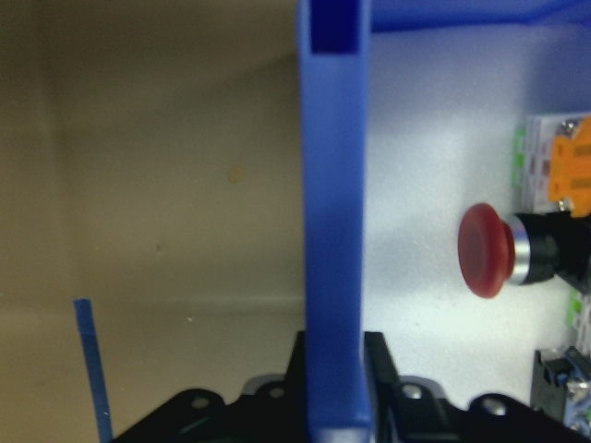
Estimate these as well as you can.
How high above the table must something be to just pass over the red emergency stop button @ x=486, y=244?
6.4 centimeters
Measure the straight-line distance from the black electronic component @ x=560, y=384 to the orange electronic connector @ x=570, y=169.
9.6 centimeters
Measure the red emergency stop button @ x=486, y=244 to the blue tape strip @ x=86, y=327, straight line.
21.7 centimeters
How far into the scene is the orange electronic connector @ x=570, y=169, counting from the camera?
15.2 centimeters
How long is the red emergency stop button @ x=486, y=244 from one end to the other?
3.6 centimeters
